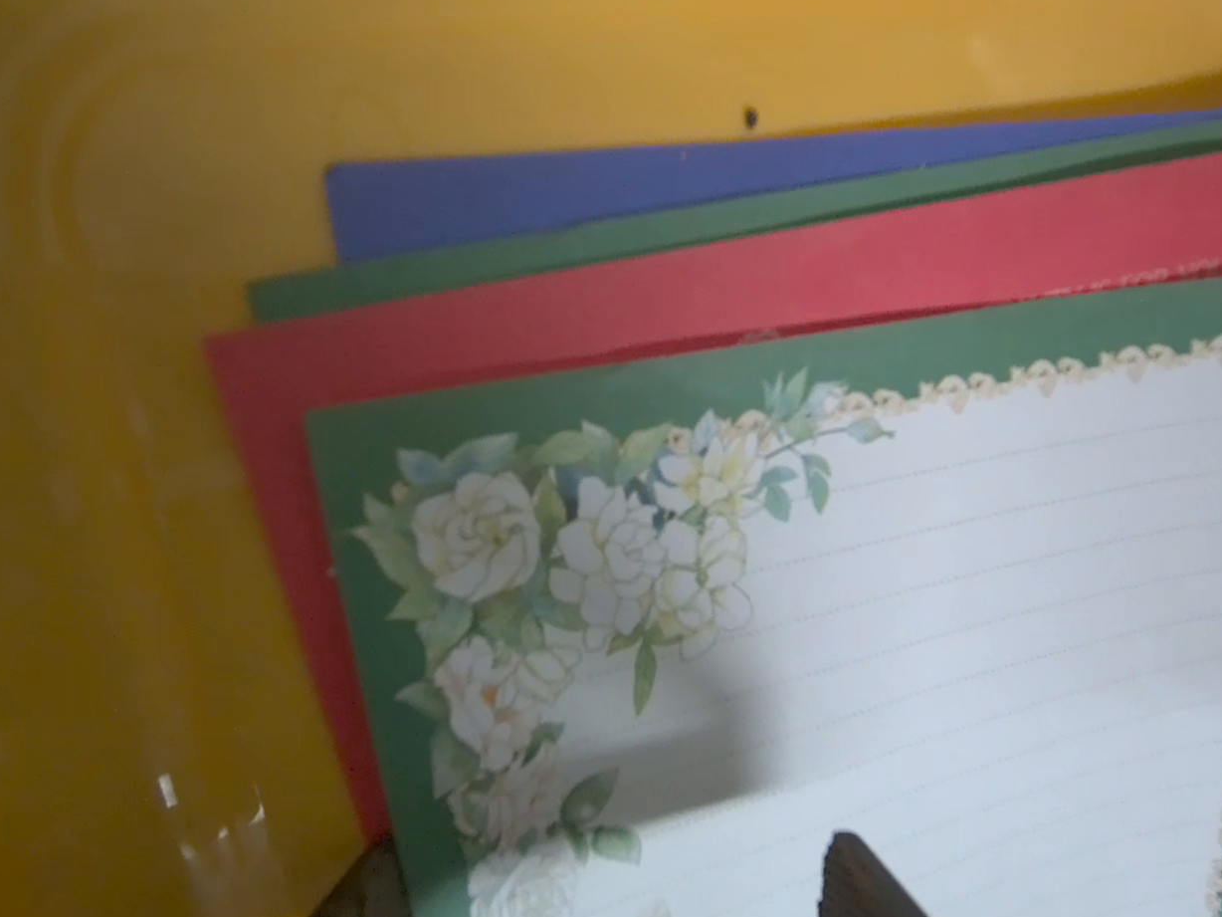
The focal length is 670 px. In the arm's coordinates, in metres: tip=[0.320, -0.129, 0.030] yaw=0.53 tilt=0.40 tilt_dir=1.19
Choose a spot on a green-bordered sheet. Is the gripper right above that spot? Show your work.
Green-bordered sheet: at (953, 613)
Where the gripper would land: (607, 842)
Error right in the image: about 0.059 m
Error up in the image: about 0.026 m
Image right, in the arm's axes = (cos(yaw), sin(yaw)) = (cos(0.53), sin(0.53)) = (0.863, 0.506)
Image up, in the arm's axes = (-sin(yaw), cos(yaw)) = (-0.506, 0.863)
Move = error right * image right + error up * image up = 0.059 * (0.863, 0.506) + 0.026 * (-0.506, 0.863) = (0.038, 0.052) m
New position = tip + move = (0.320, -0.129) + (0.038, 0.052) = (0.358, -0.077) m
Length of the move = sqrt(0.038^2 + 0.052^2) = 0.064 m
Lined up (within 0.02 m)? 0.064 >= 0.02, so no
